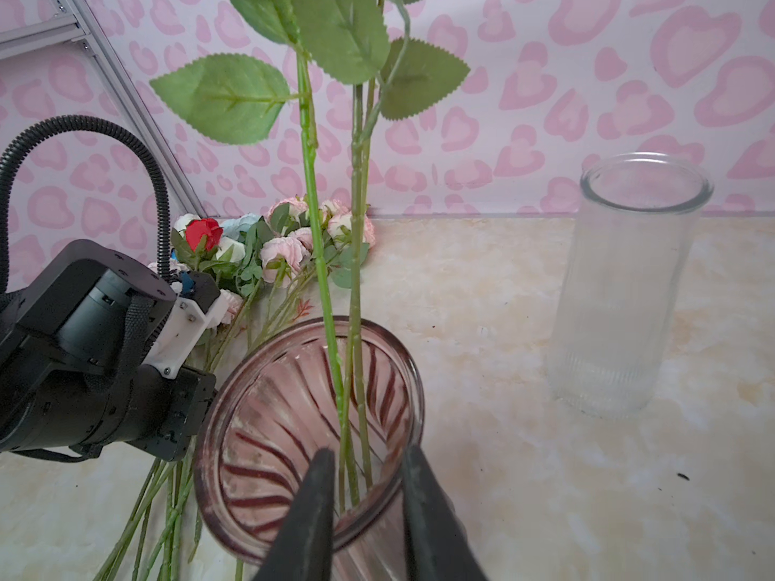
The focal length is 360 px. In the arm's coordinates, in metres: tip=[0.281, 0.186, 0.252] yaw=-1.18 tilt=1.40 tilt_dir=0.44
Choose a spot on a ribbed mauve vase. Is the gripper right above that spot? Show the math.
Ribbed mauve vase: at (274, 411)
Spot straight below the gripper: (387, 513)
Gap right in the image ≈ -0.058 m
Gap up in the image ≈ 0.054 m
Image right, in the arm's axes = (cos(yaw), sin(yaw)) = (cos(-1.18), sin(-1.18)) = (0.381, -0.925)
Image up, in the arm's axes = (-sin(yaw), cos(yaw)) = (0.925, 0.381)
Move = gap right · image right + gap up · image up = -0.058 · (0.381, -0.925) + 0.054 · (0.925, 0.381) = (0.028, 0.074) m
New position = tip + move = (0.281, 0.186) + (0.028, 0.074) = (0.309, 0.260) m
Distance to move = √(0.028² + 0.074²) = 0.079 m
Lined up (within 0.02 m)? 0.079 ≥ 0.02, so no
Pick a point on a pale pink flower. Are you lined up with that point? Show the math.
Pale pink flower: at (285, 248)
Spot straight below the gripper: (387, 513)
Gap right in the image ≈ -0.160 m
Gap up in the image ≈ 0.378 m
Image right, in the arm's axes = (cos(yaw), sin(yaw)) = (cos(-1.18), sin(-1.18)) = (0.381, -0.925)
Image up, in the arm's axes = (-sin(yaw), cos(yaw)) = (0.925, 0.381)
Move = gap right · image right + gap up · image up = -0.160 · (0.381, -0.925) + 0.378 · (0.925, 0.381) = (0.289, 0.292) m
New position = tip + move = (0.281, 0.186) + (0.289, 0.292) = (0.570, 0.478) m
Distance to move = √(0.289² + 0.292²) = 0.411 m
Lined up (within 0.02 m)? 0.411 ≥ 0.02, so no
